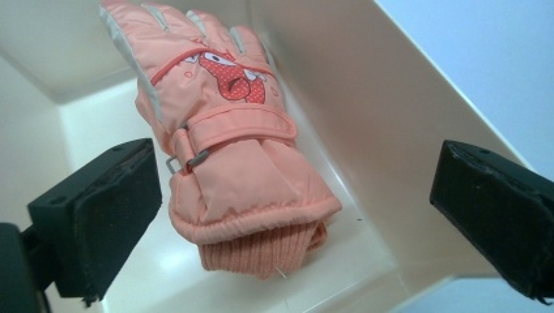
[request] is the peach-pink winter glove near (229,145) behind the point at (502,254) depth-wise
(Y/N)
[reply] Y
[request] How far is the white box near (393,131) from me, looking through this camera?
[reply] Depth: 0.157 m.
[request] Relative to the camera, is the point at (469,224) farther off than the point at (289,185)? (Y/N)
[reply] N
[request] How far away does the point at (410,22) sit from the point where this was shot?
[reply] Approximately 0.313 m.
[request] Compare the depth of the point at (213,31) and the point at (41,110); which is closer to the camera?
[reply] The closer one is the point at (213,31).
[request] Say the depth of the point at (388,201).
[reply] 0.191 m or so.
